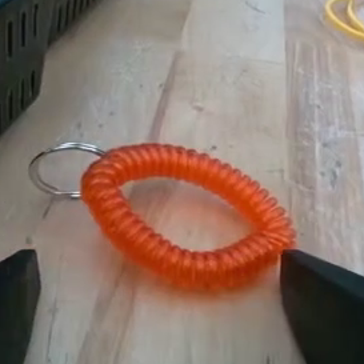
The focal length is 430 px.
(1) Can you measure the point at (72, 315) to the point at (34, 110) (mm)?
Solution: around 84mm
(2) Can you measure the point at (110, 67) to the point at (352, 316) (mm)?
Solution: around 136mm
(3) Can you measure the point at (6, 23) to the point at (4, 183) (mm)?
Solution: around 48mm
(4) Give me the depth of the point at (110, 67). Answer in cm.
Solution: around 18.0cm
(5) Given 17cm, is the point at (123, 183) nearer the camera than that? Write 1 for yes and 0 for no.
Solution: 1
